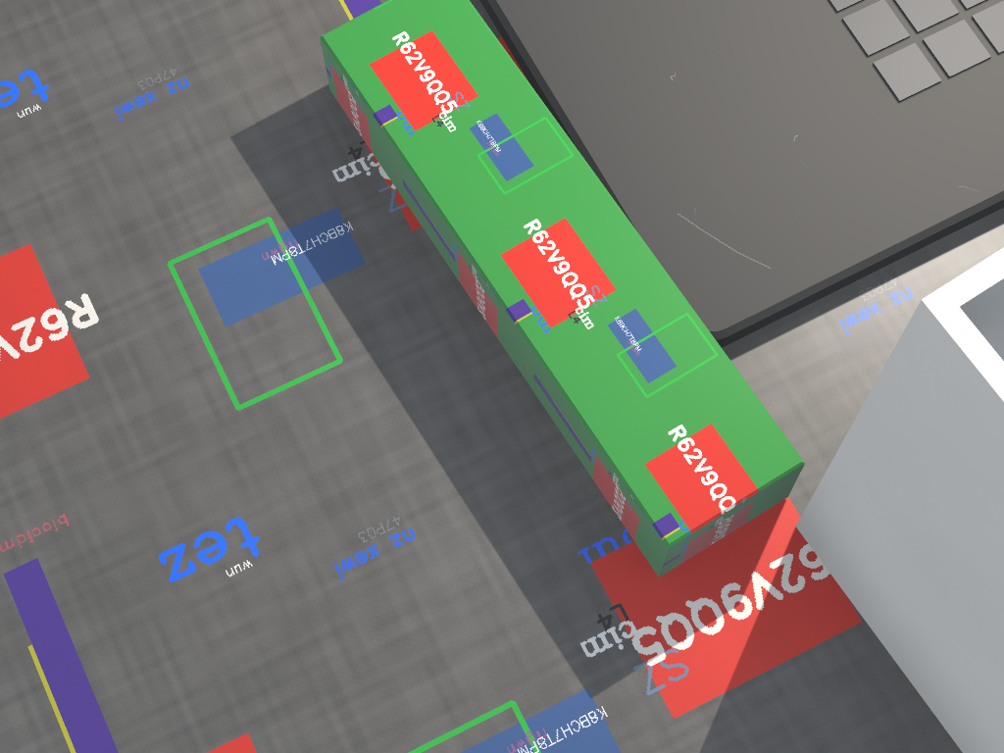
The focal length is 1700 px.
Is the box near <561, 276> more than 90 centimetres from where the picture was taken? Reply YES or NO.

NO

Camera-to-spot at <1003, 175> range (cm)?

53.7 centimetres

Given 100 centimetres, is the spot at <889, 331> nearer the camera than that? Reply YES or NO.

YES

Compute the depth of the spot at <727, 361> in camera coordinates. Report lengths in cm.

49.1 centimetres

